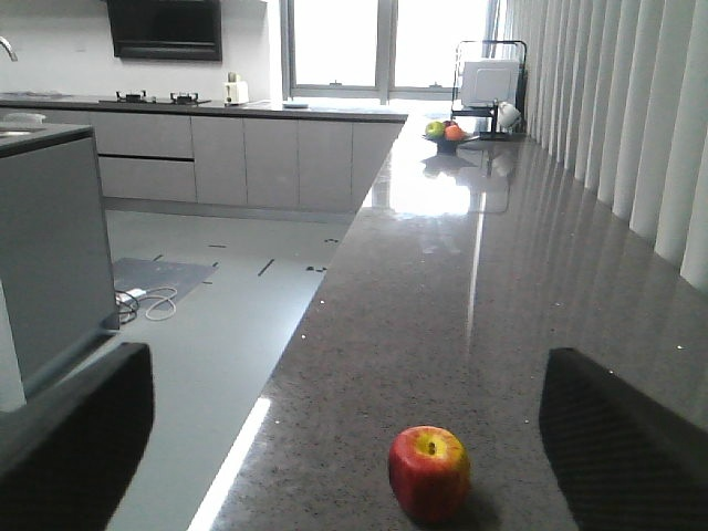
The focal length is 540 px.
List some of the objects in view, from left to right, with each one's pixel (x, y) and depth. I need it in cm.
gray floor mat: [128, 273], 319.7 cm
red apple: [429, 467], 44.9 cm
fruit bowl: [444, 146], 229.8 cm

